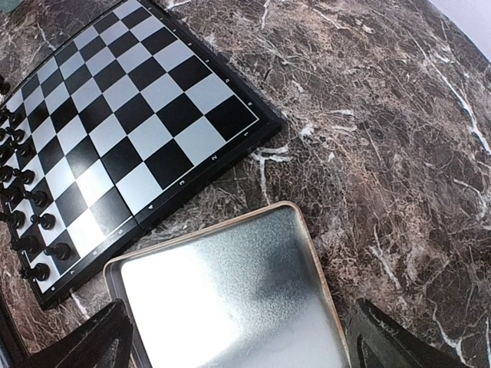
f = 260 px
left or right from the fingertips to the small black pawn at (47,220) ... left
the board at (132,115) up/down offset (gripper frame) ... up by 4.9 cm
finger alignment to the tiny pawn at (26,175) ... left by 21.7 cm and up by 0.6 cm
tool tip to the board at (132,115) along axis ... 16.2 cm
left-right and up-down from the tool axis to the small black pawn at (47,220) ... left by 17.6 cm and down by 2.7 cm
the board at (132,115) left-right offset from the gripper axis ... left by 9.7 cm
